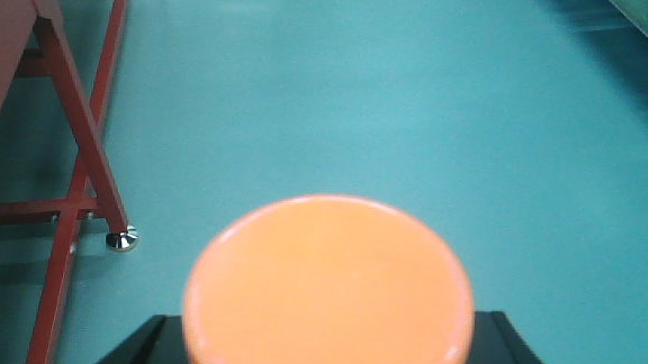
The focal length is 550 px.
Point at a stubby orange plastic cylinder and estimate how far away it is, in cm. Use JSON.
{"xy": [330, 316], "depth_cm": 10.0}
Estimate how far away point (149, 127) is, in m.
1.833
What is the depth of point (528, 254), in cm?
140.2
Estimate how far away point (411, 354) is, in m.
0.094
